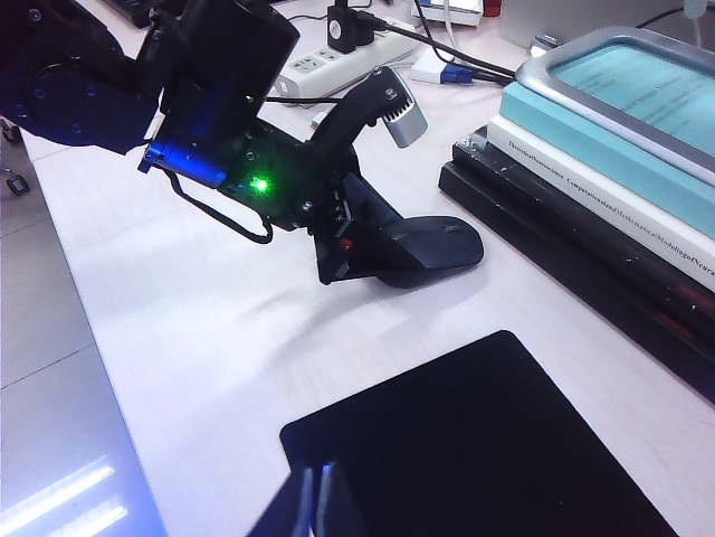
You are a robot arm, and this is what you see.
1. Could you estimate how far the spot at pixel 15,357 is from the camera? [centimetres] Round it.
Seen from the camera, the spot at pixel 15,357 lies at a depth of 128 cm.
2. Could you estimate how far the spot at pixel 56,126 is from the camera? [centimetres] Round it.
Seen from the camera, the spot at pixel 56,126 lies at a depth of 26 cm.
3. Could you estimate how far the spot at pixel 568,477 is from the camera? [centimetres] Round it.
Seen from the camera, the spot at pixel 568,477 lies at a depth of 30 cm.
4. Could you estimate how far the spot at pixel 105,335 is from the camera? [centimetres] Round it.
Seen from the camera, the spot at pixel 105,335 lies at a depth of 40 cm.
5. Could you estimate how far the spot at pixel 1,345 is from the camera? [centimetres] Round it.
Seen from the camera, the spot at pixel 1,345 lies at a depth of 131 cm.
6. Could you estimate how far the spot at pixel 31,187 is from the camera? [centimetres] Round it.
Seen from the camera, the spot at pixel 31,187 lies at a depth of 176 cm.
